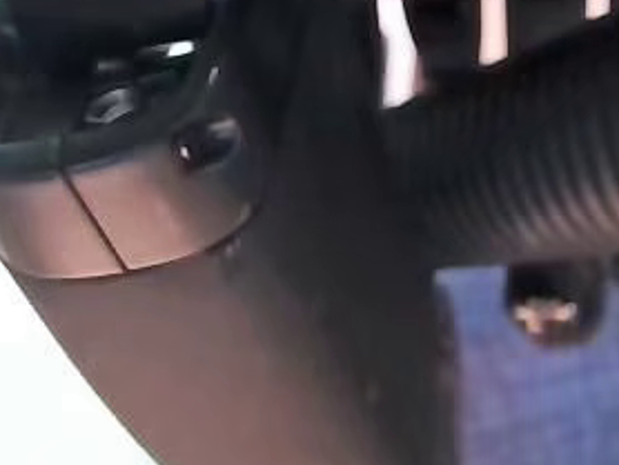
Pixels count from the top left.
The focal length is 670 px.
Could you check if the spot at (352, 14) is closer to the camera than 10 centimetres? yep
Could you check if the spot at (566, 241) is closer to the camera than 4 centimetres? nope
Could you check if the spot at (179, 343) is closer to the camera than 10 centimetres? yep
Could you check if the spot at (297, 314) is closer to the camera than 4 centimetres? nope
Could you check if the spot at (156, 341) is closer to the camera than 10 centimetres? yep
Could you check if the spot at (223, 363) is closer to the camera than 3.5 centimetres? nope
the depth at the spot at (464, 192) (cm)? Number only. 7.3
